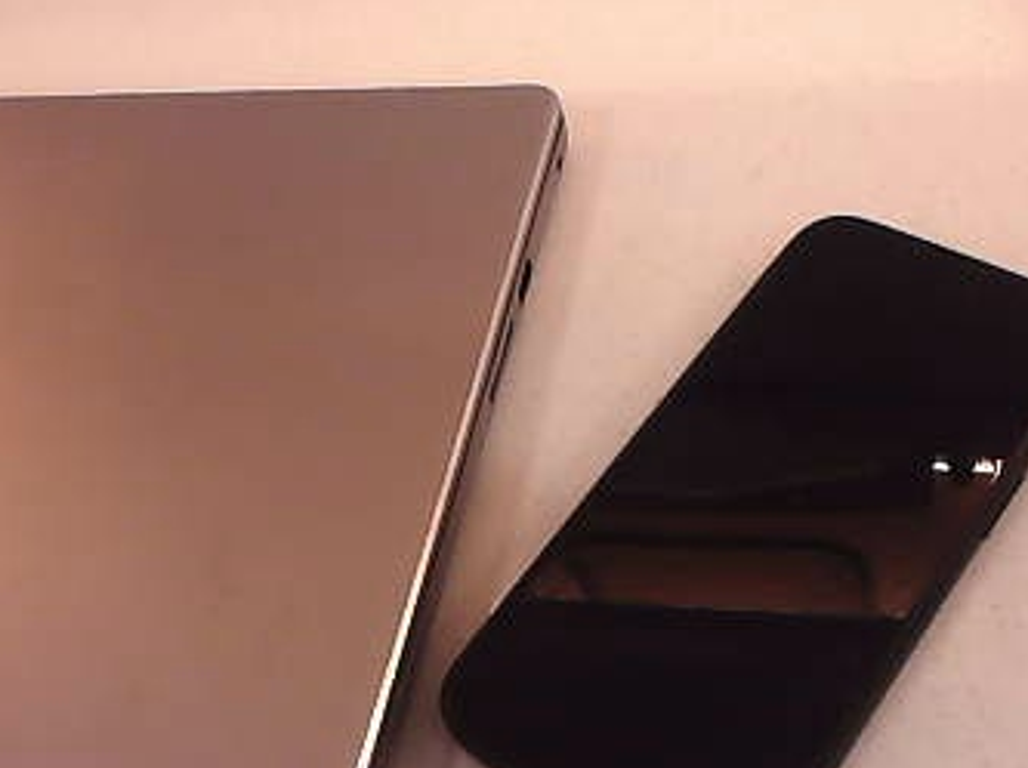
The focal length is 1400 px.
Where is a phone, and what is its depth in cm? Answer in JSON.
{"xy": [686, 661], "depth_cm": 29.3}
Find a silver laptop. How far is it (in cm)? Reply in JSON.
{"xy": [54, 414], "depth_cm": 35.2}
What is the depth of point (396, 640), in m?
0.295
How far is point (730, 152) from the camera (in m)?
0.400
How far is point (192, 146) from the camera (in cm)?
41.0
